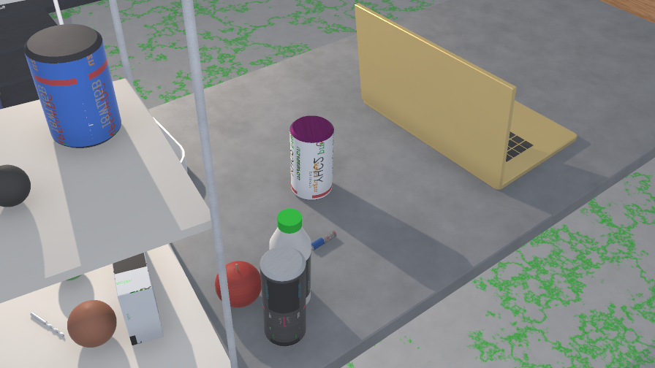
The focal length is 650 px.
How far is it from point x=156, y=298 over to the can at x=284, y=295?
About 0.210 m apart.
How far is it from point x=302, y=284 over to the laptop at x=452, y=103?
About 0.425 m apart.
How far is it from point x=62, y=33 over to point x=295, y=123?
About 0.390 m apart.
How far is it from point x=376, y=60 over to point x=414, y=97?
About 0.098 m apart.
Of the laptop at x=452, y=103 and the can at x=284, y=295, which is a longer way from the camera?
The laptop, I'd say.
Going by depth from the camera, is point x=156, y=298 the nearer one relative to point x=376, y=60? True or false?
True.
